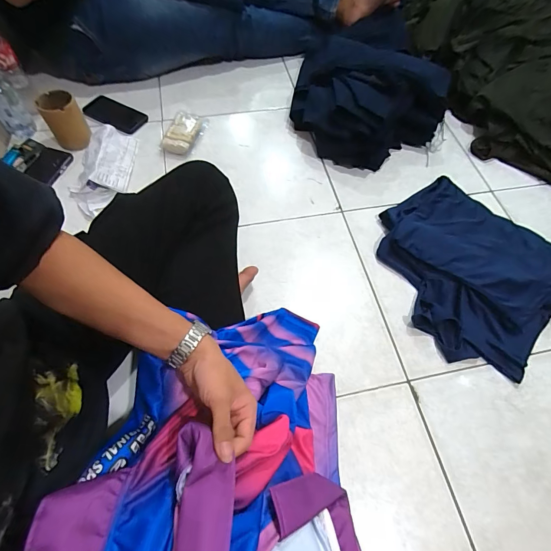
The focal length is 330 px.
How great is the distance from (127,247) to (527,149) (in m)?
1.001

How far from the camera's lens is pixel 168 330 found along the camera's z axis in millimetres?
409

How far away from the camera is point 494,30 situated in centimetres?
93.7

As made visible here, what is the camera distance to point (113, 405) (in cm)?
55.8

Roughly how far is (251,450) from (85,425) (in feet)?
0.682

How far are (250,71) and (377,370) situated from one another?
932 mm

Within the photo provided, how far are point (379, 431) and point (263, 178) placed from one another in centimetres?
61.2

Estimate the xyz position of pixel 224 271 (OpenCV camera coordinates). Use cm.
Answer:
(-8.4, -0.6, 55.4)

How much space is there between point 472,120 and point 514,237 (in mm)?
400

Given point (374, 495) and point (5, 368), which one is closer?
point (5, 368)

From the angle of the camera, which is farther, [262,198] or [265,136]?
[265,136]

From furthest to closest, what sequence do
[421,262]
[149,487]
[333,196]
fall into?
1. [333,196]
2. [421,262]
3. [149,487]

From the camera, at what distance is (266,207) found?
802mm

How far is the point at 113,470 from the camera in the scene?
405 millimetres

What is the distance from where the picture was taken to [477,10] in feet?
3.278

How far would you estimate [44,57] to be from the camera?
2.959 ft

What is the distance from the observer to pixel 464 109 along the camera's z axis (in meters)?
0.924

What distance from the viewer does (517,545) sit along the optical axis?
0.483 meters

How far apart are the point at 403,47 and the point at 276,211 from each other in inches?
27.18

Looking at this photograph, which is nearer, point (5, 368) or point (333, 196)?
point (5, 368)

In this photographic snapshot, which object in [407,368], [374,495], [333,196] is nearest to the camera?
[374,495]

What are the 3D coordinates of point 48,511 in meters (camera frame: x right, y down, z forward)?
(-0.237, 0.246, 0.347)

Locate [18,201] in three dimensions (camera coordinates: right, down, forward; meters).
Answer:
(-0.257, -0.074, 0.333)
